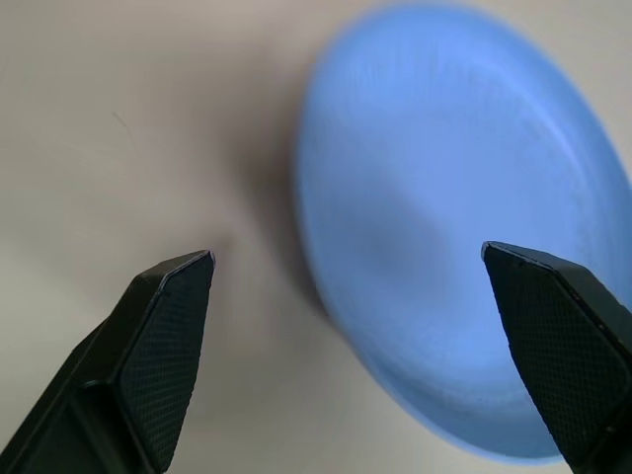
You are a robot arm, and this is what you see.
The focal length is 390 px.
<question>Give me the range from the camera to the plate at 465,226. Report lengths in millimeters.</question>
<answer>167 mm</answer>
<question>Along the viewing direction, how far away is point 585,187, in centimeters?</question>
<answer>21.6 cm</answer>
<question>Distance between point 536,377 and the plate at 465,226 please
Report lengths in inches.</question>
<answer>3.8 in</answer>
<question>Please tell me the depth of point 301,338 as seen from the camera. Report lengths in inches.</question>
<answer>4.8 in</answer>
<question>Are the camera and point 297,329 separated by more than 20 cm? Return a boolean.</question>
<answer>false</answer>
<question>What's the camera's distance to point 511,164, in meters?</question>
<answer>0.195 m</answer>
